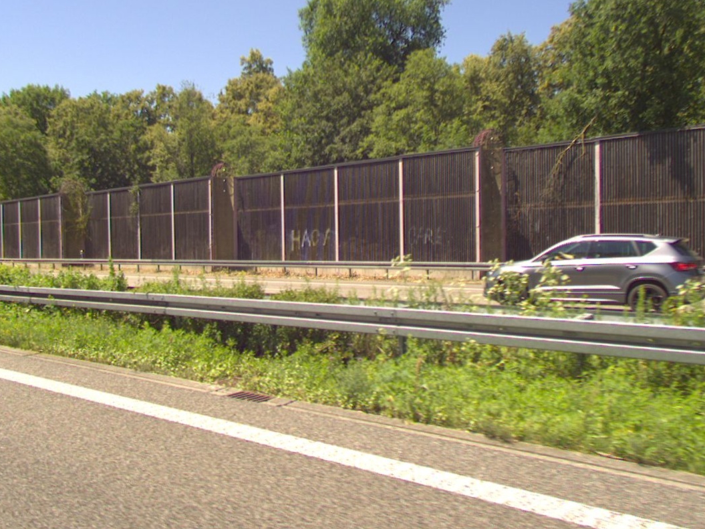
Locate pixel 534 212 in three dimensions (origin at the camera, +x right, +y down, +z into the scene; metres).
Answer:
(7.37, -2.08, 27.98)

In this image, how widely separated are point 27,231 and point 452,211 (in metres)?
37.1

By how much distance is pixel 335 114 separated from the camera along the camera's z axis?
48540 mm

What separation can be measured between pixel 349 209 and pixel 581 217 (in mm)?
10638

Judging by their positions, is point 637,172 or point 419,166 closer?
point 637,172

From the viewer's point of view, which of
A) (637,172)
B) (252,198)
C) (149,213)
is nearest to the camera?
(637,172)

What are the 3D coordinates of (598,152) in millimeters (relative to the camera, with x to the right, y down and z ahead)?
(9250, -4164, 26138)

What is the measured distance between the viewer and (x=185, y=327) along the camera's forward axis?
378 inches

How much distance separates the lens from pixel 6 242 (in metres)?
53.9

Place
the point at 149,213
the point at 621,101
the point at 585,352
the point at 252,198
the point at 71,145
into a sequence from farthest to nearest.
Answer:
the point at 71,145 → the point at 149,213 → the point at 252,198 → the point at 621,101 → the point at 585,352

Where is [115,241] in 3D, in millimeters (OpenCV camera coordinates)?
(-16273, -1533, 44409)

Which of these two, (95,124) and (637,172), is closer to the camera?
(637,172)

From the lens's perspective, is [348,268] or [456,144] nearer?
[348,268]

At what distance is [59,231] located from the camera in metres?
46.5

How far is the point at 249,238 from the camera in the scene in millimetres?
37335

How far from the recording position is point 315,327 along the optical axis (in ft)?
26.5

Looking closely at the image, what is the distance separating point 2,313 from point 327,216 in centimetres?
2286

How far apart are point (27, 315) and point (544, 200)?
21.6 meters

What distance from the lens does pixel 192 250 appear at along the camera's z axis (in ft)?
126

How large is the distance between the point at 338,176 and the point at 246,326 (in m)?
24.2

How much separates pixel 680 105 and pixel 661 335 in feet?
71.1

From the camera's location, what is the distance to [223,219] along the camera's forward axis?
38.3 meters

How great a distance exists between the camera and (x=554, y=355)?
6911 millimetres
